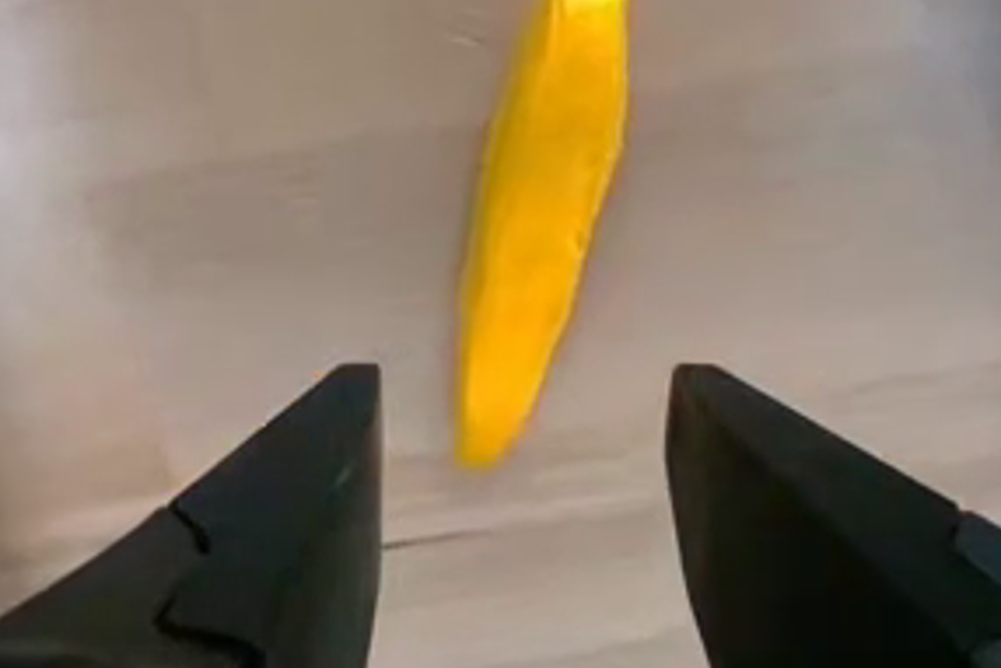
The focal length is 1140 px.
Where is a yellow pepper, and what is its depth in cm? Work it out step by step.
Position in the image: (537, 215)
Endpoints: (475, 195), (595, 233)
Size in pixels = √((595 - 475)² + (233 - 195)²) = 126 px
Actual size ≈ 1.6 cm
Depth = focal length × actual size / size in pixels = 1140 × 1.6 / 126 = 14.5 cm
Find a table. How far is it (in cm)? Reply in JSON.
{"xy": [89, 5], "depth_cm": 13.7}
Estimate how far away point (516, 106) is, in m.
0.137
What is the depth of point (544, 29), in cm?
13.3
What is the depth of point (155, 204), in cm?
14.6
